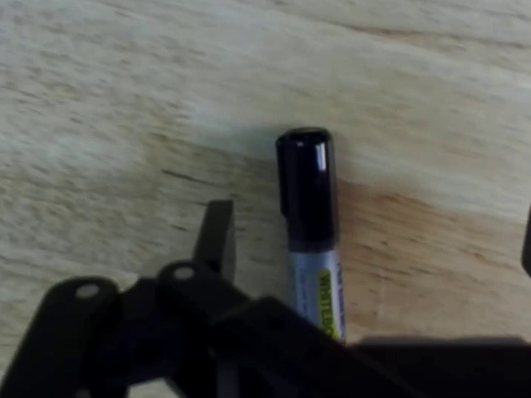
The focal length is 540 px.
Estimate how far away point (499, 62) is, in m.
0.183
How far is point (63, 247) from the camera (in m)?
0.196
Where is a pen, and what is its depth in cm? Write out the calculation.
Pixel: (311, 191)
Endpoints: (287, 235), (335, 231)
Apparent size = √((335 - 287)² + (235 - 231)²) = 48 px
Actual size ≈ 1.6 cm
Depth = focal length · actual size / apparent size = 540 · 1.6 / 48 = 18.0 cm
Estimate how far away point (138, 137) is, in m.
0.189
